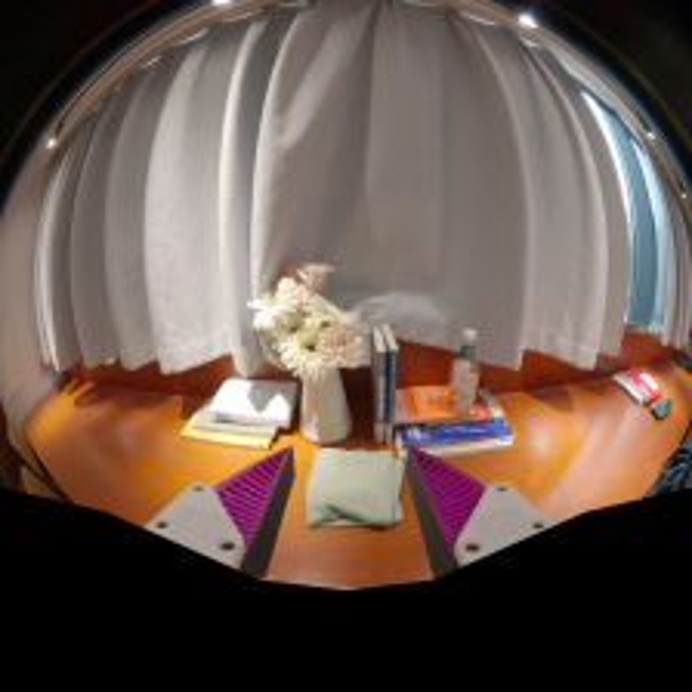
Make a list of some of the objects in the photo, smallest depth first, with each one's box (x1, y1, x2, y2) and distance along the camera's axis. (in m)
- folded green cloth: [306, 448, 405, 525], 0.482 m
- flower bouquet: [250, 263, 361, 445], 0.498 m
- white book: [420, 436, 513, 457], 0.546 m
- upright book: [371, 327, 386, 445], 0.552 m
- clear glass bottle: [451, 331, 479, 411], 0.566 m
- blue book: [399, 420, 513, 448], 0.574 m
- white vase: [300, 368, 352, 445], 0.596 m
- yellow book: [182, 411, 275, 448], 0.612 m
- orange book: [395, 386, 504, 426], 0.659 m
- white book: [192, 405, 278, 436], 0.660 m
- white book: [207, 377, 297, 429], 0.671 m

